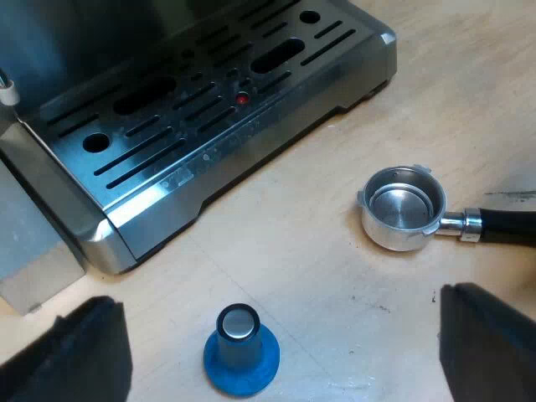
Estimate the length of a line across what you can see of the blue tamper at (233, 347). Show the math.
Real size ≈ 5.0 cm
Endpoints: (209, 336), (278, 368)
Size in pixels = √((278 − 209)² + (368 − 336)²) = 76 px
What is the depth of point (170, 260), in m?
0.38
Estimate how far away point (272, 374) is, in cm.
32.9
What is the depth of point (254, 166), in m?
0.43
